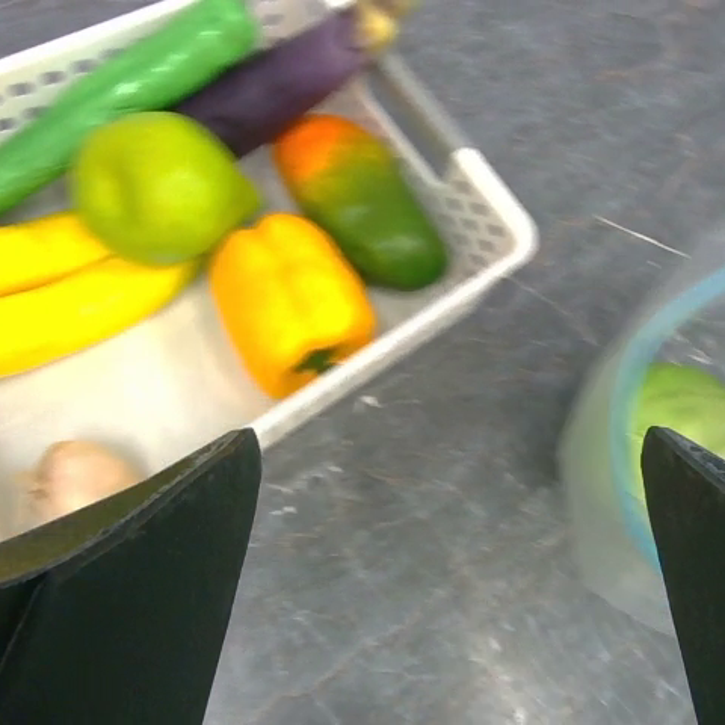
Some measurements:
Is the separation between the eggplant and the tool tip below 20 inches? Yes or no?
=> Yes
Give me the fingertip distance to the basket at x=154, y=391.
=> About 9.7 inches straight-line.
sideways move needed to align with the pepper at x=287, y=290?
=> Maybe 3.0 inches left.
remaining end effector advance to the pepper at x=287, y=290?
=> Roughly 5.3 inches.
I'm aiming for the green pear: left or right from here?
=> Confirmed: left.
